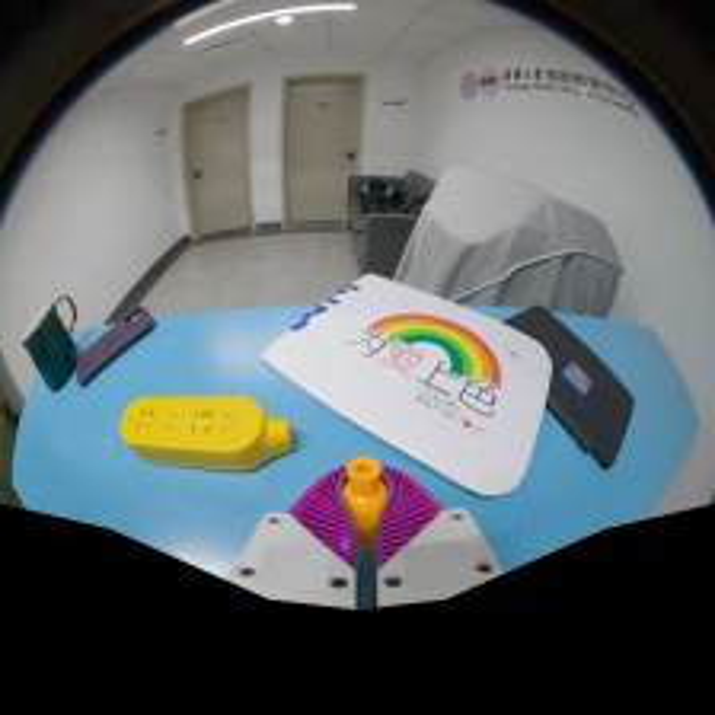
If you measured from the camera, would the spot at (148, 308) or the spot at (180, 231) be closer?
the spot at (148, 308)
Q: distance between the spot at (180, 231) and the spot at (397, 148)?
about 2.84 meters
Does the spot at (346, 458) appear deeper in the image than the spot at (154, 234)? Write 1 for yes and 0 for no.
0
Where along the depth axis is the spot at (397, 148), counting from the camera?
about 2.47 meters
